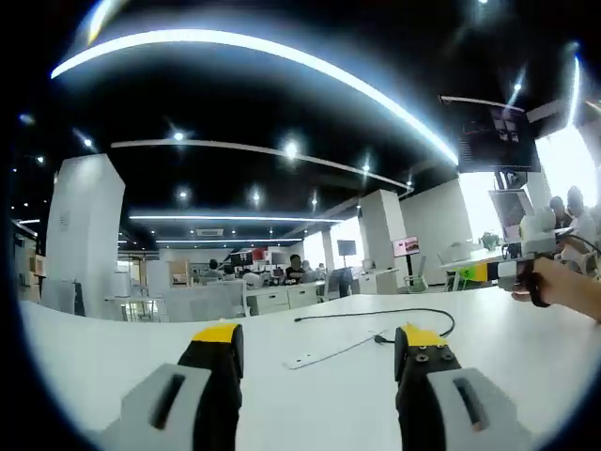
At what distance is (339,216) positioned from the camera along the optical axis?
21.310 ft

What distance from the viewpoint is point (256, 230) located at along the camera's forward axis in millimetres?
6051

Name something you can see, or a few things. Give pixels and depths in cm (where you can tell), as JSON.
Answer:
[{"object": "black data cable", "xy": [413, 309]}, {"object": "monitor", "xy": [499, 136]}, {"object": "white desk", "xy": [123, 347]}, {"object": "flat white power strip", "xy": [324, 355], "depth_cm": 38.5}]

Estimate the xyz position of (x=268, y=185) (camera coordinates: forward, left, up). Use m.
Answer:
(4.202, 1.014, 1.003)

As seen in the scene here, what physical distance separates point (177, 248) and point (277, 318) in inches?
235.15

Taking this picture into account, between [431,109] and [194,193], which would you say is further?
[194,193]

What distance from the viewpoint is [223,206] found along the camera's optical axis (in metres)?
4.75

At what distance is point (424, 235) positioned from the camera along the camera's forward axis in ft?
15.78

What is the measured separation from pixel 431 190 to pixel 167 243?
782.1 cm

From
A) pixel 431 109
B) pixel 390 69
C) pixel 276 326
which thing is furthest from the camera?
pixel 431 109

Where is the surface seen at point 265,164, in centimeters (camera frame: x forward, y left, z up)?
(346.2, 90.8, 123.0)

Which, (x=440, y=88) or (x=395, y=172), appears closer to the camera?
(x=440, y=88)

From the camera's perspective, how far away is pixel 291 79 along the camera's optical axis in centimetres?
175.6

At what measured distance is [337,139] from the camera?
2.98 metres

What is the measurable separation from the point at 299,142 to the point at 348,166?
3.455ft

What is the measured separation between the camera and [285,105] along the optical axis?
2.15 metres

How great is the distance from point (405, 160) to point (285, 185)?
2.67 m

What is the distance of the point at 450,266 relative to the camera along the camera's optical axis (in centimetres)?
185.0
